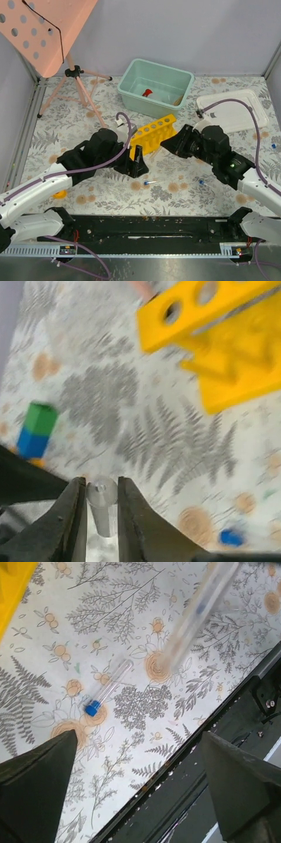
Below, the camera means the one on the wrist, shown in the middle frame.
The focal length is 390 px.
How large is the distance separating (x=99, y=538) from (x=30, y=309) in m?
0.403

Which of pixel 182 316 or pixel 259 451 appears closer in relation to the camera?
pixel 182 316

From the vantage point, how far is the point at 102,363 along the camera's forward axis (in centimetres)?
49.6

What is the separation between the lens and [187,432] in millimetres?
389

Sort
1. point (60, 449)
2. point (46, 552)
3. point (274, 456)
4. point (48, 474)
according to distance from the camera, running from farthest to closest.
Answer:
point (60, 449)
point (274, 456)
point (48, 474)
point (46, 552)

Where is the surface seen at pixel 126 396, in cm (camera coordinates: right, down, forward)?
(-1.7, -2.9, 45.7)

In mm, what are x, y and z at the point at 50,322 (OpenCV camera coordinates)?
(-139, -151, 598)

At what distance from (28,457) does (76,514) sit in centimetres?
46.5

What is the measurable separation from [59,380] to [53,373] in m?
0.022

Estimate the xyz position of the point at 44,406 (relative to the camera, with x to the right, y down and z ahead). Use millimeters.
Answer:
(-136, -21, 547)

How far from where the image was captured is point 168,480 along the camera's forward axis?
0.397m

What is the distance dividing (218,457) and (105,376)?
0.193 meters

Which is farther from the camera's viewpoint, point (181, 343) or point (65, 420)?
point (65, 420)

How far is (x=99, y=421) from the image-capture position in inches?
19.07

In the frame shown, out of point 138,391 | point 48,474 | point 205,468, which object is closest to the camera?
point 48,474

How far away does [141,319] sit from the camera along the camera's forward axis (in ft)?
1.064

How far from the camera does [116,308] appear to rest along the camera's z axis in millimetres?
492

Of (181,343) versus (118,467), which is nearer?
(181,343)

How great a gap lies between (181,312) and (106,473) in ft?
0.747

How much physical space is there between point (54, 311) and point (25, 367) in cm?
10.6

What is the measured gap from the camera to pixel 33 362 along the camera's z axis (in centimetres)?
61.8

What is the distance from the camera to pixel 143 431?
43.1 centimetres

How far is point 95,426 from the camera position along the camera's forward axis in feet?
1.603
